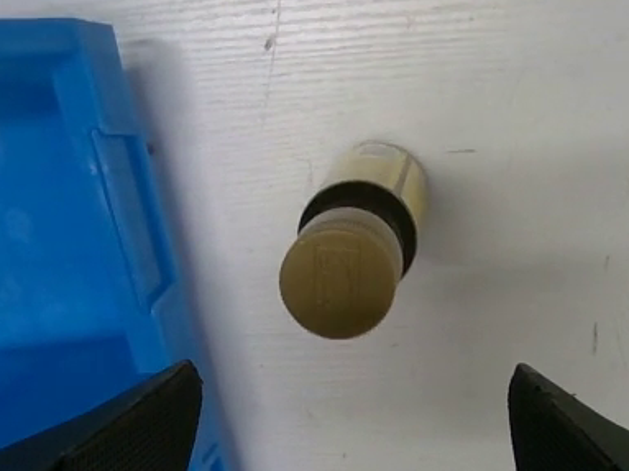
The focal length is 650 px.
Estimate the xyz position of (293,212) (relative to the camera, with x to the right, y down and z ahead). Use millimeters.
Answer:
(-9, -10, 306)

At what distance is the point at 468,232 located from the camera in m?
0.295

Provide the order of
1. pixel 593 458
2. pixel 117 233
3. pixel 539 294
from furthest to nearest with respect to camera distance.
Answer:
pixel 539 294 > pixel 117 233 > pixel 593 458

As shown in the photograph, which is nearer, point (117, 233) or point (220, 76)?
point (117, 233)

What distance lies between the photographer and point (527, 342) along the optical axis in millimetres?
302

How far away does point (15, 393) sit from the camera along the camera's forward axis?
30.7 centimetres

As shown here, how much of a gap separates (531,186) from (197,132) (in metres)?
0.153

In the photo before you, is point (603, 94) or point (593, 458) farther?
point (603, 94)

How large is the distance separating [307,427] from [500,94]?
18.9cm

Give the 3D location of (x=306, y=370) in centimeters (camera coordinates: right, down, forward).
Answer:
(-0.4, 6.8, 32.3)

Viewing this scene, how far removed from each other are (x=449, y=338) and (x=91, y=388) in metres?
0.168

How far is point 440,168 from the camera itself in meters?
0.290

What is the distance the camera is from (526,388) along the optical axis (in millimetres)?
124

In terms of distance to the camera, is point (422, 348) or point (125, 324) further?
point (422, 348)

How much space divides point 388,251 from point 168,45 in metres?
0.188

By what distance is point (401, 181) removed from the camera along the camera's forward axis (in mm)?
233

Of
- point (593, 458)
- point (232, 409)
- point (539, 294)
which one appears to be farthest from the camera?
point (232, 409)

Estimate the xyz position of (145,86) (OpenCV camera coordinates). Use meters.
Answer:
(-0.075, -0.066, 0.303)

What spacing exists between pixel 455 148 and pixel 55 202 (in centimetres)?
19.0

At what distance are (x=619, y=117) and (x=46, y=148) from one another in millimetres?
259

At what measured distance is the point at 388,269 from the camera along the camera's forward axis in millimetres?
149

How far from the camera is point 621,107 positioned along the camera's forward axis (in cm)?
27.3

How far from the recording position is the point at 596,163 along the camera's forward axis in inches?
10.99
